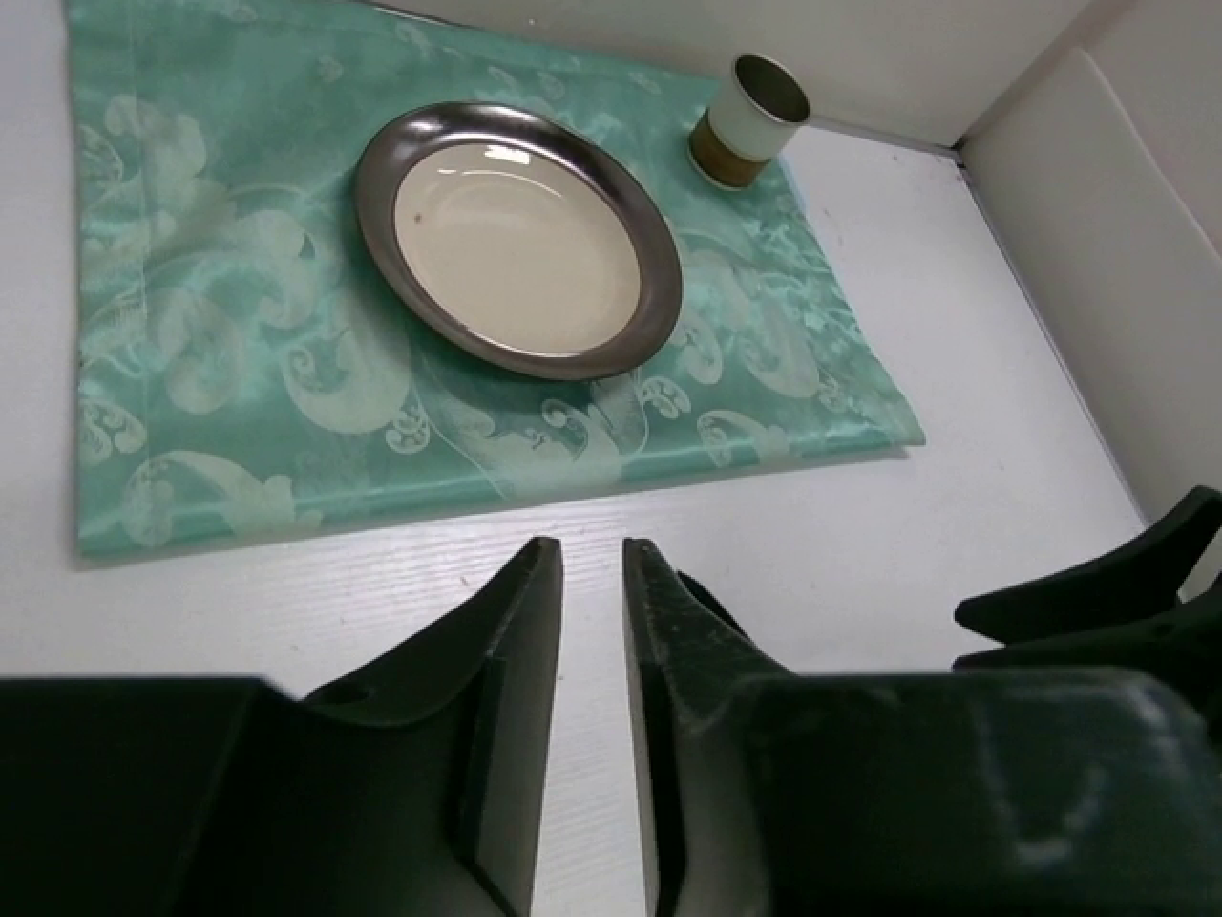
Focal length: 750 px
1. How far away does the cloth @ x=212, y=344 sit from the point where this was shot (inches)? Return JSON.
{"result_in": 15.2}
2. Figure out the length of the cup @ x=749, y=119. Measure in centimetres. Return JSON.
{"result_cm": 10.4}
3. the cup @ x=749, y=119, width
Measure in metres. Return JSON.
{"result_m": 0.068}
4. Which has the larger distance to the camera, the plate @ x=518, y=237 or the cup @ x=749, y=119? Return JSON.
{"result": "cup"}
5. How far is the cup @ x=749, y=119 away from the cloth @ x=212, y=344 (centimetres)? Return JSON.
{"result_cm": 42.6}
